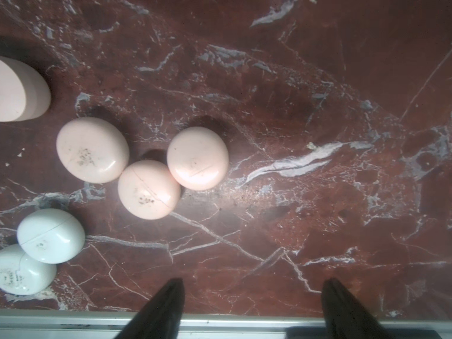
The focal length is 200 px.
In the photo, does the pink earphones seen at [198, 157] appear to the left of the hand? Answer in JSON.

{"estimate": true}

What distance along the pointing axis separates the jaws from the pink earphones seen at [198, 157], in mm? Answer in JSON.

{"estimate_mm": 82}

